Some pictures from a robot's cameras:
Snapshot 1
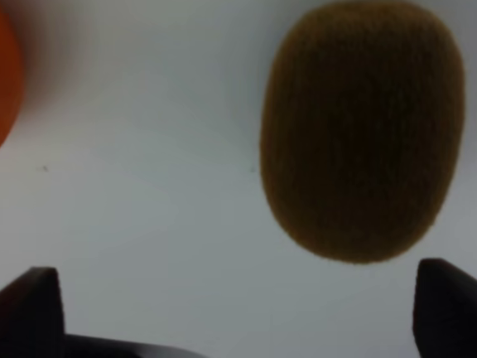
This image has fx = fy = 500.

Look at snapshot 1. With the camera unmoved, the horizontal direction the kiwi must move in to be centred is left.
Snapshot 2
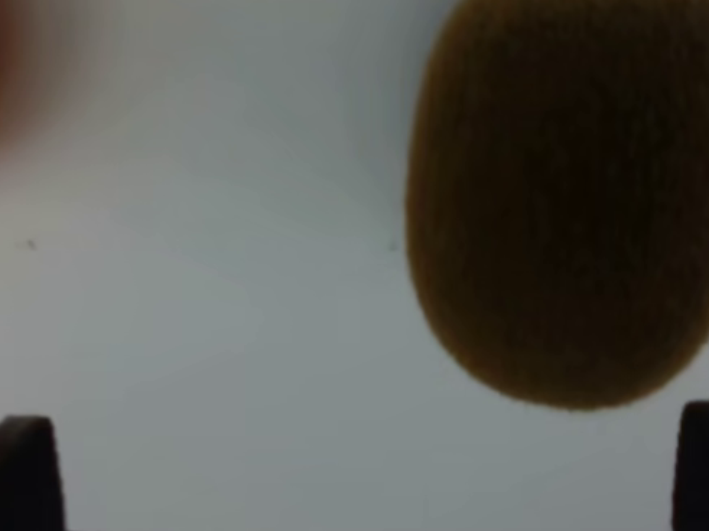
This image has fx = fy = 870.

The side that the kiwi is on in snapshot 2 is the right.
